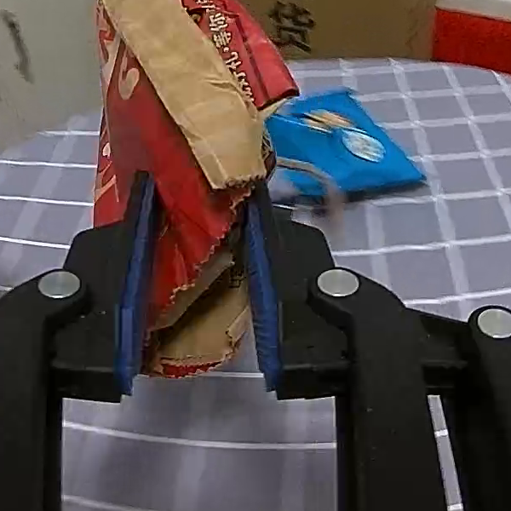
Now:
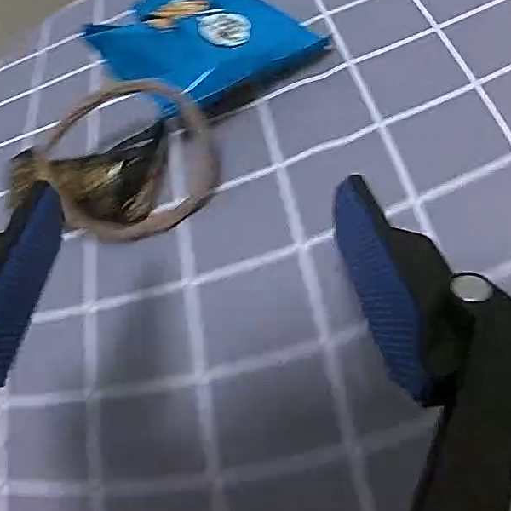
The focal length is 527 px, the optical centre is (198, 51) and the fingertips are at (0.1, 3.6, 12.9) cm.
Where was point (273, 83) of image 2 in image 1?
[381, 194]
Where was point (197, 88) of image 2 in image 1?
[340, 182]
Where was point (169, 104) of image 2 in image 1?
[317, 186]
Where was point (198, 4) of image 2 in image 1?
[344, 120]
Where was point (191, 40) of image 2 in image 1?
[337, 145]
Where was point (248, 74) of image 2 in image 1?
[375, 184]
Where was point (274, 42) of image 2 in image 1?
[394, 167]
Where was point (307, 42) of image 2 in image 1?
[413, 174]
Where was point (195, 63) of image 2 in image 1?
[338, 163]
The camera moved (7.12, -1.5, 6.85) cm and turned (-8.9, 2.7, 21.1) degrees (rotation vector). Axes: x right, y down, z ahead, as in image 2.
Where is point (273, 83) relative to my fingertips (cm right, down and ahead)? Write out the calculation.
In image 1: (381, 194)
Lens distortion: too large to triangulate
Estimated depth ≈ 21.1 cm
Right of the camera = (x - centre x) · depth / focal length = (273 - 198) · 21.1 / 527 = 3.0 cm
Down from the camera = (y - centre y) · depth / focal length = (83 - 51) · 21.1 / 527 = 1.3 cm
From the fingertips = (right, down, depth) - fingertips = (3.0, 1.3, 21.1) - (0.1, 3.6, 12.9) = (2.9, -2.3, 8.2) cm
Would closing now pinch that exact spot? no
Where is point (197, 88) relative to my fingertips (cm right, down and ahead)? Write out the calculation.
In image 1: (340, 182)
Lens distortion: small
With the camera's turn undone = (340, 182) rotated by (8.9, -2.7, -21.1) degrees = (334, 45)
Parallax in x = 334 - 197 = 137 px
Pixels from centre = 334 - 198 = 136 px
Depth = (focal length · move right - pixels from centre · move ahead) / parallax = (527 · 7.12 - 136 · 6.85) / 137 = (3752.24 - 931.6) / 137 = 2820.64 / 137 = 20.6 cm
Right of the camera = (x - centre x) · depth / focal length = (197 - 198) · 20.6 / 527 = 0.0 cm
Down from the camera = (y - centre y) · depth / focal length = (88 - 51) · 20.6 / 527 = 1.4 cm
From the fingertips = (right, down, depth) - fingertips = (0.0, 1.4, 20.6) - (0.1, 3.6, 12.9) = (-0.1, -2.2, 7.7) cm
Would closing now pinch that exact spot? no
